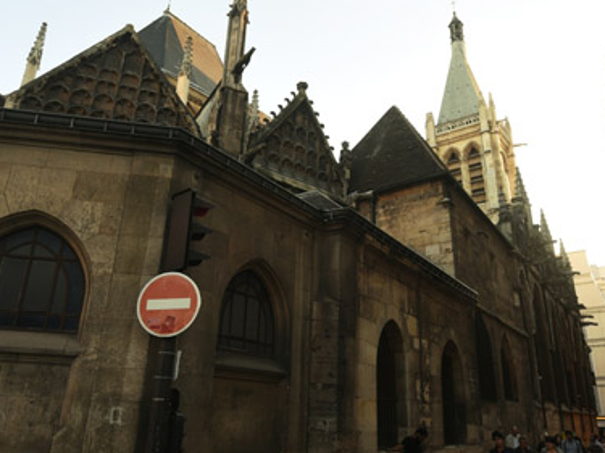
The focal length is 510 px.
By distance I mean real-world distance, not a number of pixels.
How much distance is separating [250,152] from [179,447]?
10.4m

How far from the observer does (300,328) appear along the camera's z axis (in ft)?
26.1

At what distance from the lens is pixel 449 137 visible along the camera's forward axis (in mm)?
39200

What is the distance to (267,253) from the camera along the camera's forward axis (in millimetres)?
7607

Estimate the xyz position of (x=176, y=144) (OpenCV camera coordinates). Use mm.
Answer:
(-1609, -1066, 6394)

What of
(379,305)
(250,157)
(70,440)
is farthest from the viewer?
(250,157)

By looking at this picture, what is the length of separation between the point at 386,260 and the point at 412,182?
7.62 meters

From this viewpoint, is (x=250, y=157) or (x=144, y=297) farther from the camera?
(x=250, y=157)

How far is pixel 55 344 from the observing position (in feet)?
18.6

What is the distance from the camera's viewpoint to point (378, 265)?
9.59 m

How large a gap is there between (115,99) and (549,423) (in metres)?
21.7

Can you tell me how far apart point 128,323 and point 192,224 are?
1670 mm

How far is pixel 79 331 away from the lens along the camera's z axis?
5.78 metres

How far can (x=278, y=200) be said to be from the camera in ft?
25.7

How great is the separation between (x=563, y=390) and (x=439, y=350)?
19.0 meters

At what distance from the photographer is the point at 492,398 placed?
15.3m

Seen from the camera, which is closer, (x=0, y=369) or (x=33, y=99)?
(x=0, y=369)

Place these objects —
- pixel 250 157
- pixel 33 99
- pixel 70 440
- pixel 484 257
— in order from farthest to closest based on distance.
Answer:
1. pixel 484 257
2. pixel 250 157
3. pixel 33 99
4. pixel 70 440

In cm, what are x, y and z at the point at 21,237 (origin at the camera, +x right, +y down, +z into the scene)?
(-342, 12, 617)

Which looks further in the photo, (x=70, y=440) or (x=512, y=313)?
(x=512, y=313)

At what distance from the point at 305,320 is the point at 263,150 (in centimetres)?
738

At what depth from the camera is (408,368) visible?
33.0ft

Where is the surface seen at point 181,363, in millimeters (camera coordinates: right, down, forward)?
(-1402, 1565, 5985)
